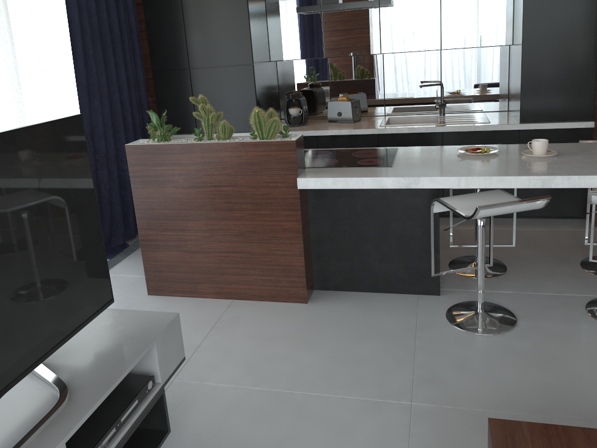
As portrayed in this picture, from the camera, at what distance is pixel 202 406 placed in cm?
236

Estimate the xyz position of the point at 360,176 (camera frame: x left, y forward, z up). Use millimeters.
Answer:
(-327, 2827, 254)

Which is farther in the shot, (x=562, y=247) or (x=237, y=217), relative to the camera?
(x=562, y=247)

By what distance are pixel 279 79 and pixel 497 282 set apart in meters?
2.78

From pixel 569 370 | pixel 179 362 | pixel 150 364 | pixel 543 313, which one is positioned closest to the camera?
pixel 150 364

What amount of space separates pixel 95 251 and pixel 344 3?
3374mm

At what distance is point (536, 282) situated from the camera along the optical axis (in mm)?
3208

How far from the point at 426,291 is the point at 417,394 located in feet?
2.98

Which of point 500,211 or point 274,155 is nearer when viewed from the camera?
point 500,211

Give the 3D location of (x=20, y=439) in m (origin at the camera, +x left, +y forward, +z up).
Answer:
(0.73, 1.45, -0.56)

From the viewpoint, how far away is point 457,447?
204 cm

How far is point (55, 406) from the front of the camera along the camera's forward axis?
157cm

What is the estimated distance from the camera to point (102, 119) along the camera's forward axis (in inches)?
155

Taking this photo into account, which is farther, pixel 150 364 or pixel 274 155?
pixel 274 155

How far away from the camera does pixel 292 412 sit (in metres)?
2.28

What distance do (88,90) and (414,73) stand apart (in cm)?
271

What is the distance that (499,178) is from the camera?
8.62 feet

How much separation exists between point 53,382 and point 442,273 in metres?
2.01

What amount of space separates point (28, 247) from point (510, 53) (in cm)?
406

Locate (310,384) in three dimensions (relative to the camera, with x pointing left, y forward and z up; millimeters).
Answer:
(-51, 2444, -707)

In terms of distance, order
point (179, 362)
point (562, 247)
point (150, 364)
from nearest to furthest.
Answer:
point (150, 364), point (179, 362), point (562, 247)

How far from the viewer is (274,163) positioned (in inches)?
115

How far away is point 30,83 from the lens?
10.8 ft
